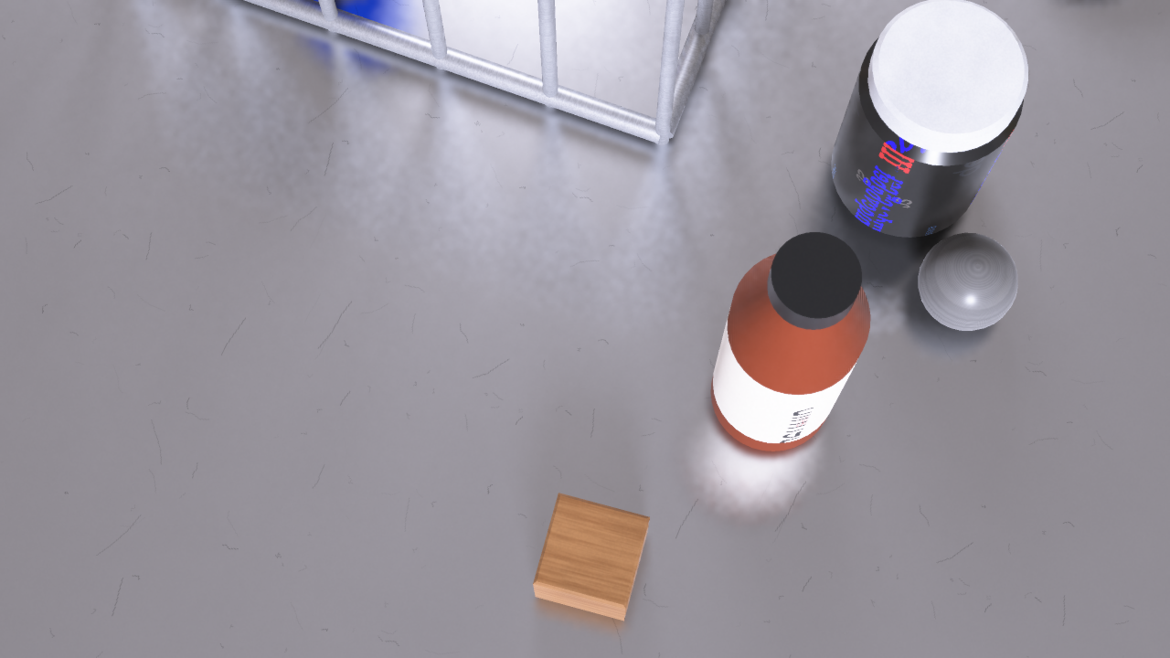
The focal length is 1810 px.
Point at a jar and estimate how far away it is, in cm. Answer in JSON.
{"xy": [929, 116], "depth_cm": 66.2}
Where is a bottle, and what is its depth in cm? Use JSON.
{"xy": [791, 343], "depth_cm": 61.6}
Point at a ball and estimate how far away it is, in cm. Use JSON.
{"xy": [968, 281], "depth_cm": 71.5}
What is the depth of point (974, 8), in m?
0.67
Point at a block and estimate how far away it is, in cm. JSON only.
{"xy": [590, 557], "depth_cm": 68.6}
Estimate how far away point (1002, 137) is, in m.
0.68
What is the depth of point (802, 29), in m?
0.79
